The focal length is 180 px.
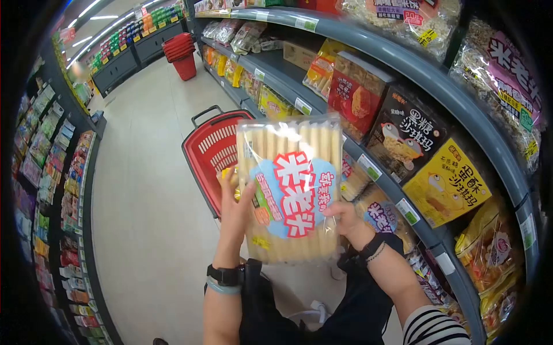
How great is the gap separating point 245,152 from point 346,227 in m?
0.24

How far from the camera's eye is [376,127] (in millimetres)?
371

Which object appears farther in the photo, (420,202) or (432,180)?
(420,202)

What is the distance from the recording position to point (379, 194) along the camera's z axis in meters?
0.55

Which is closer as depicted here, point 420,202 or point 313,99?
point 420,202

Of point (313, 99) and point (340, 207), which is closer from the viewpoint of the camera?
point (340, 207)

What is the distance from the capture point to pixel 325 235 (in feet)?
1.05

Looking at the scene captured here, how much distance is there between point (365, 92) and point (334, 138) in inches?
6.47

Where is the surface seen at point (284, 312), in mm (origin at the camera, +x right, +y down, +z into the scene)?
(8, 650, 632)

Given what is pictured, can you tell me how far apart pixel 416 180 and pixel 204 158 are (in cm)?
80.0

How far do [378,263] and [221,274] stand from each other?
1.002 feet

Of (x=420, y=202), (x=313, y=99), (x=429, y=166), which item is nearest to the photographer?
(x=429, y=166)

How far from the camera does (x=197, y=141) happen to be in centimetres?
68.0

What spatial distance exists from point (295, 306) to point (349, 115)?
2.593ft

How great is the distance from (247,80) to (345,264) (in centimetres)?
105.4

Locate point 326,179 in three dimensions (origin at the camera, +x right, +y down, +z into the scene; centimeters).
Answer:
(7.3, 1.1, 29.0)

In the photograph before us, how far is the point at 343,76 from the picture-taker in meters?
0.38

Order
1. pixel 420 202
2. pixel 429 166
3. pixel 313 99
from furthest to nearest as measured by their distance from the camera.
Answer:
pixel 313 99, pixel 420 202, pixel 429 166

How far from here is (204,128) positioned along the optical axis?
682mm

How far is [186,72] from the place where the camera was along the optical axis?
4.213ft

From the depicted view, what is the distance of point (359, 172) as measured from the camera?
0.61 m

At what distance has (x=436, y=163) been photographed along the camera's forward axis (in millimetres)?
254

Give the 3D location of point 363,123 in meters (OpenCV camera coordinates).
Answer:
(0.206, -0.124, 0.405)
